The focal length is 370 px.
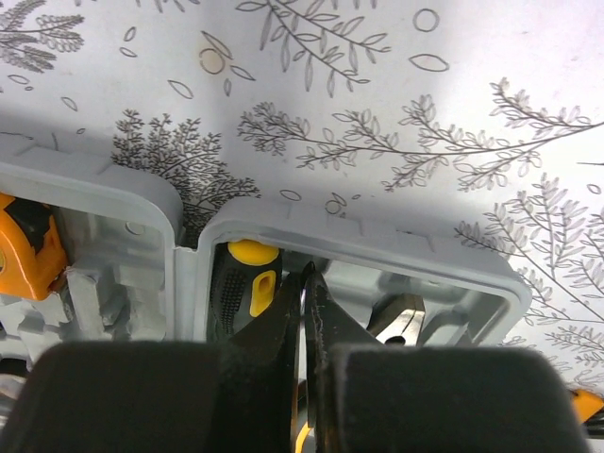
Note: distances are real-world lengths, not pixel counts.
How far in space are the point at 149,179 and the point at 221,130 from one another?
3.1 cm

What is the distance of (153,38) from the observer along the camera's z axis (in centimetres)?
10.6

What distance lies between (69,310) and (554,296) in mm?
217

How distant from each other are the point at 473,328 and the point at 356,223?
72mm

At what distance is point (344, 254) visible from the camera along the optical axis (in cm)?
12.7

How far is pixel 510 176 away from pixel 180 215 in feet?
0.387

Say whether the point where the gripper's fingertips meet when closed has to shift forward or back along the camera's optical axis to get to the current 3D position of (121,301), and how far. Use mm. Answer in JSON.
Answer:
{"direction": "forward", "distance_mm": 21}

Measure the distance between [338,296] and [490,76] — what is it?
101 mm

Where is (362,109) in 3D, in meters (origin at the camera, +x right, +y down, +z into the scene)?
(0.018, -0.038, 0.115)

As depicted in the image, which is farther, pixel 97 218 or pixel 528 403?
pixel 97 218

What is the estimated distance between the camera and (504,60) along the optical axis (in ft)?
0.337

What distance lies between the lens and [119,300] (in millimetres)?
169

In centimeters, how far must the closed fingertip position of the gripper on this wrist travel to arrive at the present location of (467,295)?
7.2

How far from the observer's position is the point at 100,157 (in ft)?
0.435

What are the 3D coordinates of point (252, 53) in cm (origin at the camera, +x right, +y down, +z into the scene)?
(-1.5, -5.2, 10.7)

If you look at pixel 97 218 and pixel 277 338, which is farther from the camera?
pixel 97 218

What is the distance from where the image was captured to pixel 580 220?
135mm

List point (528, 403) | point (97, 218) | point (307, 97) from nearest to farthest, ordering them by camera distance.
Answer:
1. point (528, 403)
2. point (307, 97)
3. point (97, 218)

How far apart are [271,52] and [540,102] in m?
0.081

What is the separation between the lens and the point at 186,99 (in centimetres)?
11.7

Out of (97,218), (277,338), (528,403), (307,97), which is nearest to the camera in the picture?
(528,403)

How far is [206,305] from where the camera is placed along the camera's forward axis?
0.143m

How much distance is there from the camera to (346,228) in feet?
0.436

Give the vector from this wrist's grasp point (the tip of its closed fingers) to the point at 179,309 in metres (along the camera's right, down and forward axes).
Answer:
(-0.051, 0.014, 0.003)

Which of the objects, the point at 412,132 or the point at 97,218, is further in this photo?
the point at 97,218

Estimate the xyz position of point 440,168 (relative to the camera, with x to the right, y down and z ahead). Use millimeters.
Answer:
(46, -21, 126)

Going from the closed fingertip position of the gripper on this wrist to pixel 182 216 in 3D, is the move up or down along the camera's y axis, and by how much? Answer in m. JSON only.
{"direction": "up", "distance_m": 0.024}
